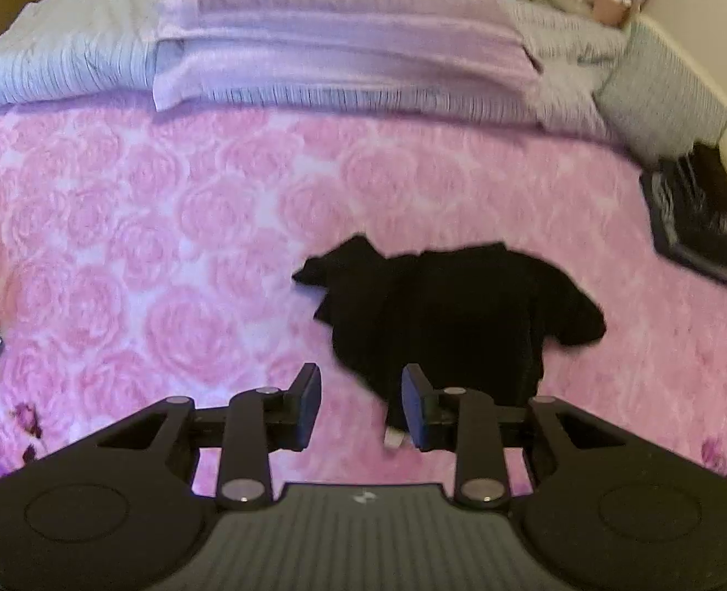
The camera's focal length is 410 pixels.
Q: Need depth of the spot at (590, 158) from the camera.
A: About 0.854 m.
Q: Report the depth value at the black garment at (458, 304).
A: Somewhere near 0.537 m.
Q: Point to a pink rose-patterned bedspread, then give the depth in metres.
A: (155, 233), 0.539 m
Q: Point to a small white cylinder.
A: I can't find the small white cylinder in this picture.
Q: How far off is the spot at (137, 109) from the spot at (53, 435)?
A: They're about 0.609 m apart.
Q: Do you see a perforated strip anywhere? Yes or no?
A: no
